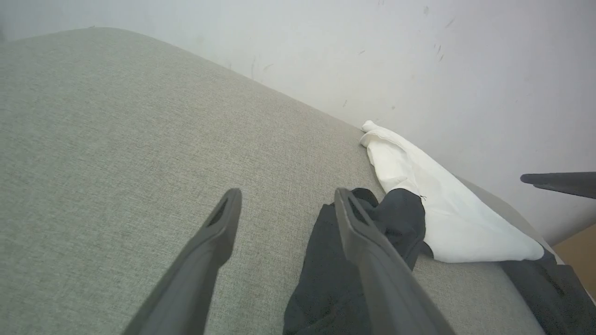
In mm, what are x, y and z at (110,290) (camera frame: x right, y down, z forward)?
(-116, 80, 139)

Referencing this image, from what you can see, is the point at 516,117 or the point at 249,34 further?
the point at 516,117

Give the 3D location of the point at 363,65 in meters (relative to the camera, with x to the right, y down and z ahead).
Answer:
(0.168, -0.239, 0.559)

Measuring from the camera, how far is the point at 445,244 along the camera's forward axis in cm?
25.3

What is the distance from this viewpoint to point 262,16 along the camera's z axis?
0.516 metres

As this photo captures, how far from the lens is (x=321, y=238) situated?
0.205m

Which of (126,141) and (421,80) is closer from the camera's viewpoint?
(126,141)

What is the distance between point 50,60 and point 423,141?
2.600 feet

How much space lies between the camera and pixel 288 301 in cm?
17.3

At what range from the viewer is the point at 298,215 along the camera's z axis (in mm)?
223

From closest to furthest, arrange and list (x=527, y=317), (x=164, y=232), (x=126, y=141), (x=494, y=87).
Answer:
(x=164, y=232) < (x=126, y=141) < (x=527, y=317) < (x=494, y=87)

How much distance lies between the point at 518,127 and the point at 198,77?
821 mm

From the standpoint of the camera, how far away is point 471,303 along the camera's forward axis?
0.775 feet

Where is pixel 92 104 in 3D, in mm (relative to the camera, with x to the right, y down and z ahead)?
(-206, -60, 227)

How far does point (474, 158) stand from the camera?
0.688 metres

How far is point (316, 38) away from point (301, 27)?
0.044 meters

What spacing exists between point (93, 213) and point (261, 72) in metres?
0.515

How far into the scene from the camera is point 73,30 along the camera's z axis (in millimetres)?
355

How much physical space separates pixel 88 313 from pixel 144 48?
0.396m

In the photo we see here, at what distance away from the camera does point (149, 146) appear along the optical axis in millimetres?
214

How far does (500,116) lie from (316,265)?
2.344ft

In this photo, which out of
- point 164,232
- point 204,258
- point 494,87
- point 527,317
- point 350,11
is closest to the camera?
point 204,258

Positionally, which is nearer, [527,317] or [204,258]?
[204,258]
